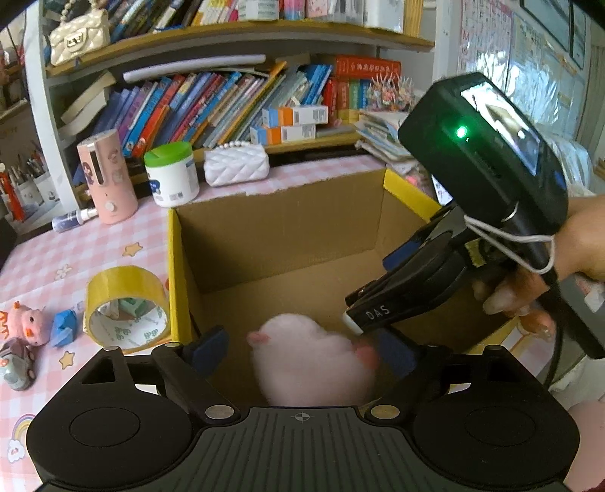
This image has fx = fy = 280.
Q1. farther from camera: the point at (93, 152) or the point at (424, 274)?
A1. The point at (93, 152).

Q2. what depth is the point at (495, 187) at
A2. Around 8.9 centimetres.

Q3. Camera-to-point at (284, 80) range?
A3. Around 56.9 centimetres.

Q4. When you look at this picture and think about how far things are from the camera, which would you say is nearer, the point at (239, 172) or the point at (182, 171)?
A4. The point at (182, 171).

